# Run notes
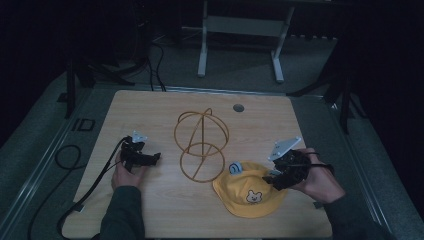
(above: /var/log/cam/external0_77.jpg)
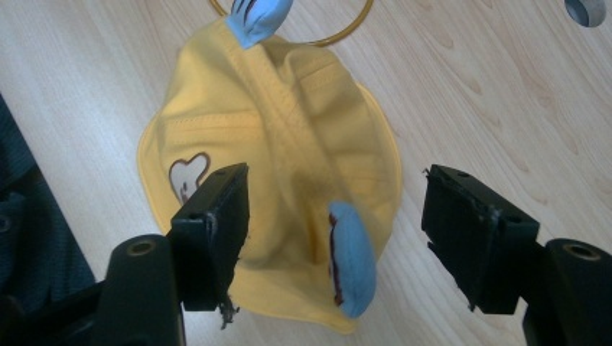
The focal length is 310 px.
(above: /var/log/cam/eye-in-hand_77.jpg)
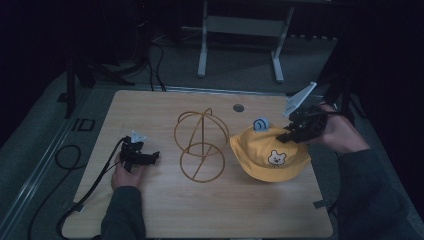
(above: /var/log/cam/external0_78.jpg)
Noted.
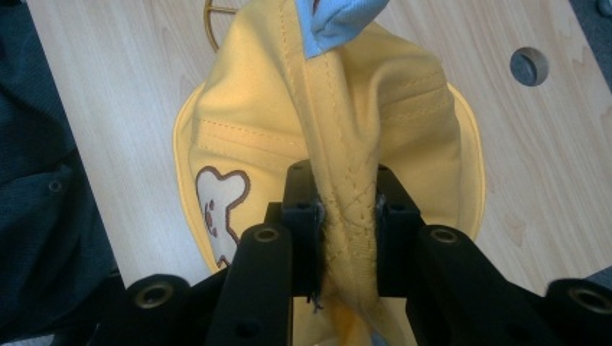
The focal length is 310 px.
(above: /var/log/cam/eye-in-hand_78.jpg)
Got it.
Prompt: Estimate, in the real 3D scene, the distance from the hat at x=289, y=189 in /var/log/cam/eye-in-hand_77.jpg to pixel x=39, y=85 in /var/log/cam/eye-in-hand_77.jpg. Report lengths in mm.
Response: 230 millimetres

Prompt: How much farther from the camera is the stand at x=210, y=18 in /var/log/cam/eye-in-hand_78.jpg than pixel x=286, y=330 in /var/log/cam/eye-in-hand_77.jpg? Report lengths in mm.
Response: 115 millimetres

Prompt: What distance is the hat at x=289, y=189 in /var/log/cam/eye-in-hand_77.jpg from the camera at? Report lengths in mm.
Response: 125 millimetres

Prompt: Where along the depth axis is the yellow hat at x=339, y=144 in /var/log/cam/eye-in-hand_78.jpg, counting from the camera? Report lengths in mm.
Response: 84 millimetres

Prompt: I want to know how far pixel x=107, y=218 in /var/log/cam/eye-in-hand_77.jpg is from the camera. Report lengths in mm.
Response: 227 millimetres

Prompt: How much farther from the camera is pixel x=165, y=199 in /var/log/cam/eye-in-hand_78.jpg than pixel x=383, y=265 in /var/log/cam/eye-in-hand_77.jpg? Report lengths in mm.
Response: 75 millimetres

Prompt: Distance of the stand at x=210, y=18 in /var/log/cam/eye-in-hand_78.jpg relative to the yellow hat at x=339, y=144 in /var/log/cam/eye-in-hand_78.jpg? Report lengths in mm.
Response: 335 millimetres

